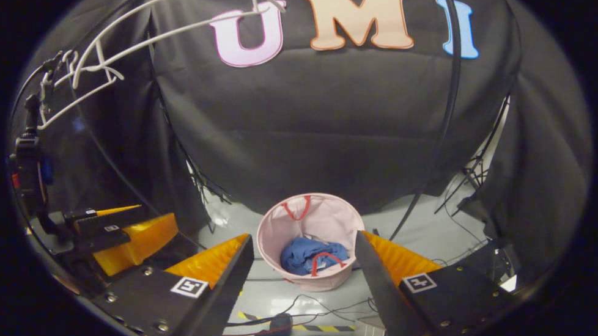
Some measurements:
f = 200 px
depth at the surface at (345, 234)	830 mm
dist the surface at (345, 234) to the surface at (175, 76)	1086 mm
depth of the surface at (339, 229)	849 mm
estimated depth of the surface at (185, 181)	980 mm
the surface at (175, 76) depth from viewpoint	616 mm
the surface at (411, 148) camera depth	722 mm
